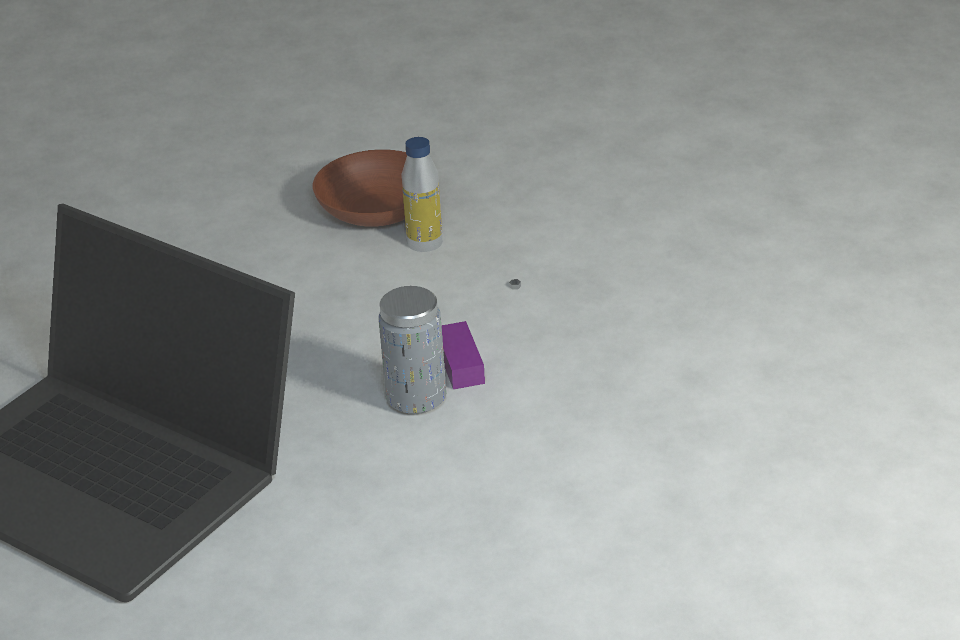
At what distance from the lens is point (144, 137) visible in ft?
9.002

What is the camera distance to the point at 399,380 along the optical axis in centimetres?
216.9

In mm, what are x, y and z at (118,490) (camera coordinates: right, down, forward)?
(-387, 183, 2094)

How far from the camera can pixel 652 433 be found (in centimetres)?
215.1

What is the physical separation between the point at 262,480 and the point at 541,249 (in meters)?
0.545

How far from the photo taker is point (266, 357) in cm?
207.1

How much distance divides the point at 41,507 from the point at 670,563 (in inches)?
26.31

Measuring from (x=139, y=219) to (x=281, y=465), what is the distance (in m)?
0.568

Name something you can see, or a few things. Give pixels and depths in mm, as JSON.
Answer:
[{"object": "jar", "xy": [412, 349], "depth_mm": 2141}, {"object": "block", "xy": [461, 356], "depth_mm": 2238}]

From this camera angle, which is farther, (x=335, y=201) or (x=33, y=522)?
(x=335, y=201)

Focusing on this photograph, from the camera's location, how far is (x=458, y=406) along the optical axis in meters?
2.207

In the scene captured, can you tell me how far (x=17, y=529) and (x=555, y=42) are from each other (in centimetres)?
123.0

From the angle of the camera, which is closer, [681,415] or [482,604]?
[482,604]

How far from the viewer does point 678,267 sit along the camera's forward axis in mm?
2414

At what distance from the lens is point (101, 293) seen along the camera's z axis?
2.193m

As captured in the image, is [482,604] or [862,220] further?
[862,220]

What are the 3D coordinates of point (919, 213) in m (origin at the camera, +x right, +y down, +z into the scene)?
(0.559, -0.136, 2.488)

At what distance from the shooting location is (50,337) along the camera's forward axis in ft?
7.406
